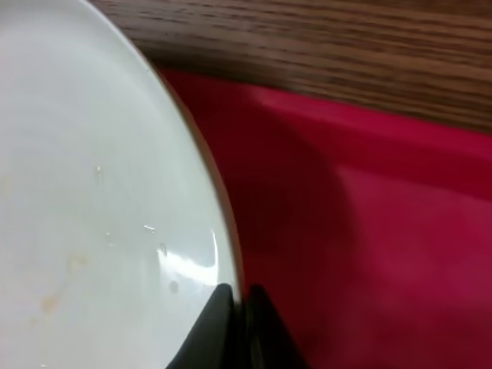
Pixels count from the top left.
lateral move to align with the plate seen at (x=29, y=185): 7.3 cm to the left
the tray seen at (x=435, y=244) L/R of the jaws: right
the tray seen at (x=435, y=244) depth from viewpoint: 10.2 cm
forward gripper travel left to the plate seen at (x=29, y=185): 4.6 cm
